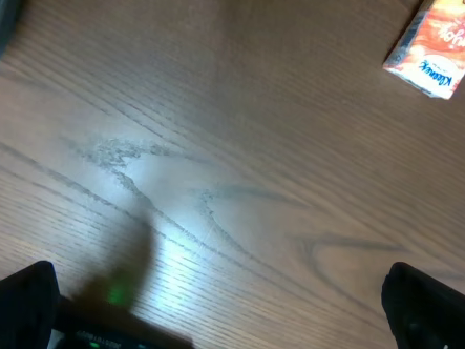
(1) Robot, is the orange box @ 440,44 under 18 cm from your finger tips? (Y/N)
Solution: N.
